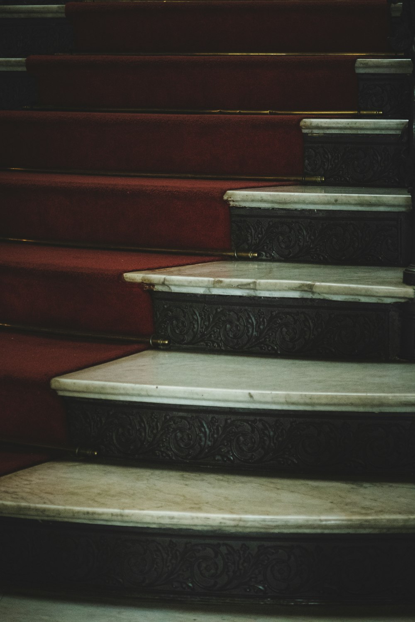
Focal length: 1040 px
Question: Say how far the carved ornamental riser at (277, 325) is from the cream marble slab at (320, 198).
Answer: 0.36 meters

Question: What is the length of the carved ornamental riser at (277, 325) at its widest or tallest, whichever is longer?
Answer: 0.58 meters

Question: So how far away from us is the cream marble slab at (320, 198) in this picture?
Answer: 2.58 meters

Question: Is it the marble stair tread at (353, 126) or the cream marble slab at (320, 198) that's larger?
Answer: the cream marble slab

